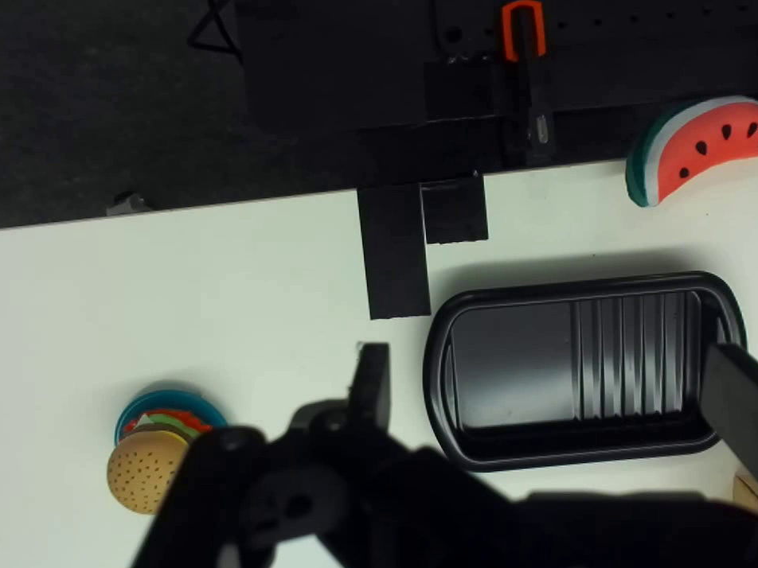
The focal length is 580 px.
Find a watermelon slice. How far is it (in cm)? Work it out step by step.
Pixel: (724, 147)
Opposite edges: (688, 106), (713, 167)
Apparent size = √((713 − 688)² + (167 − 106)²) = 66 px
Actual size ≈ 4.7 cm
Depth = focal length × actual size ÷ apparent size = 580 × 4.7 ÷ 66 = 41.3 cm
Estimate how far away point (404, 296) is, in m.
0.477
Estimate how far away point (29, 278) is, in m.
0.468
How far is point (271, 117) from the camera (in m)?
0.431
